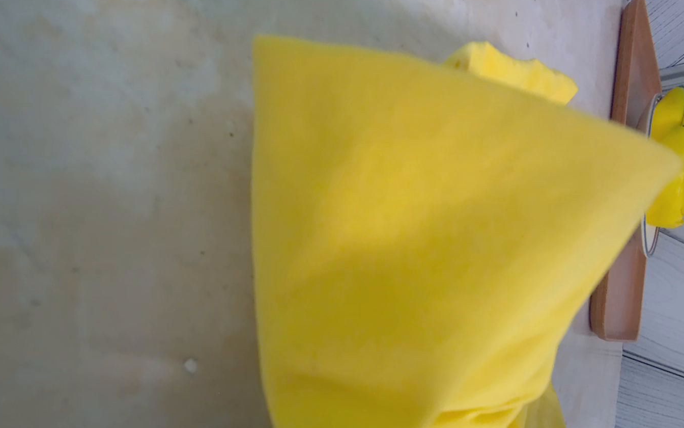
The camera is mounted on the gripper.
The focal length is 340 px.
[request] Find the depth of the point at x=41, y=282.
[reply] The depth is 0.063 m.
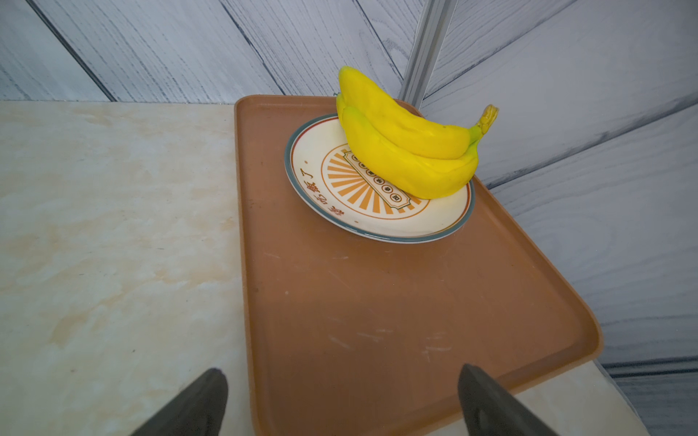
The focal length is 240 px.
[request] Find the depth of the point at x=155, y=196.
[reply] The depth is 0.215 m.
